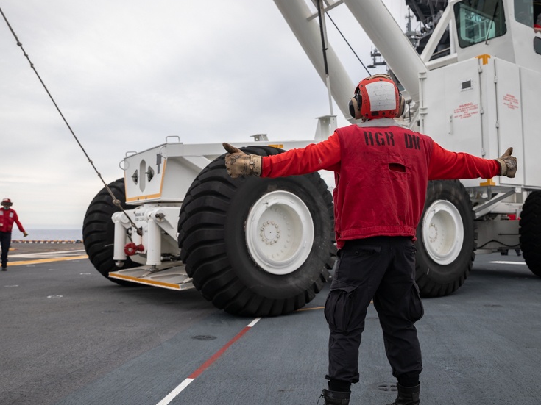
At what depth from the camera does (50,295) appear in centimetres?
643

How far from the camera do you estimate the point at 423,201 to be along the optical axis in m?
2.66

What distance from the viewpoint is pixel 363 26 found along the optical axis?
7.21 m

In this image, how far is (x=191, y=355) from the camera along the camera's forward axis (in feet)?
11.4

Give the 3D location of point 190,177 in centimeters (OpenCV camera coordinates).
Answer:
(-95, -30, 577)

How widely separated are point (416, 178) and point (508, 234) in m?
6.23

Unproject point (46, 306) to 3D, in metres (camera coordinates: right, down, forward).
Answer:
(-2.58, 1.19, 5.55)

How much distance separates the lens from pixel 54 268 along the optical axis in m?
10.6

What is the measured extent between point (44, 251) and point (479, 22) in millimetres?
16897

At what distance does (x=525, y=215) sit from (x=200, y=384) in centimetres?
658

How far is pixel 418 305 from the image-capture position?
250 centimetres

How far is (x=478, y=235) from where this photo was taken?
8.02 meters

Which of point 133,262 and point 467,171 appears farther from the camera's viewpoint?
point 133,262

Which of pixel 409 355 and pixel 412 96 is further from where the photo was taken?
pixel 412 96

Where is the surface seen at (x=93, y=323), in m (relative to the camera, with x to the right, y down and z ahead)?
(-1.68, 1.15, 4.57)

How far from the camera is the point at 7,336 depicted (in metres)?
4.03

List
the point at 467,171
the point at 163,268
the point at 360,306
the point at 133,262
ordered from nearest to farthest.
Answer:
the point at 360,306 < the point at 467,171 < the point at 163,268 < the point at 133,262

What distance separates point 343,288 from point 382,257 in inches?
9.8

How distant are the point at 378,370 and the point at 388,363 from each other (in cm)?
19

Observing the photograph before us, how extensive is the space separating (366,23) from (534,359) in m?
5.28

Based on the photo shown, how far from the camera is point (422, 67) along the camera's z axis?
7421 millimetres

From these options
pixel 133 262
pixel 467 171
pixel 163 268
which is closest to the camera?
pixel 467 171

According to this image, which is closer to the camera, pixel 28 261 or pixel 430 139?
pixel 430 139
